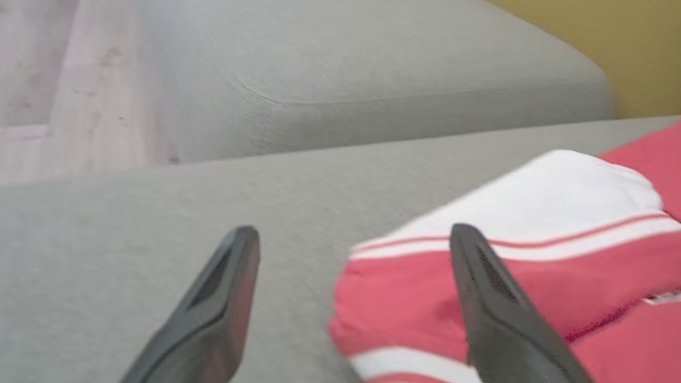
Which is the closer of the two, the surface at column 589, row 124 or the surface at column 406, row 12?
The surface at column 589, row 124 sits closer.
Which is the closer of the two, the surface at column 671, row 345 or the surface at column 322, row 238?
The surface at column 671, row 345 sits closer.
Which is the closer of the two, the surface at column 303, row 113 or the surface at column 220, row 29?
The surface at column 303, row 113 sits closer.
How far does the surface at column 23, row 349 lie from the point of view of this shot?
17.5 cm or so.
In three-dimensional space, how far apart are the surface at column 322, row 238 and the surface at column 23, row 349?
Somewhere around 13.1 cm.
From the surface at column 406, row 12, how far is the surface at column 671, row 345?
approx 58.7 cm
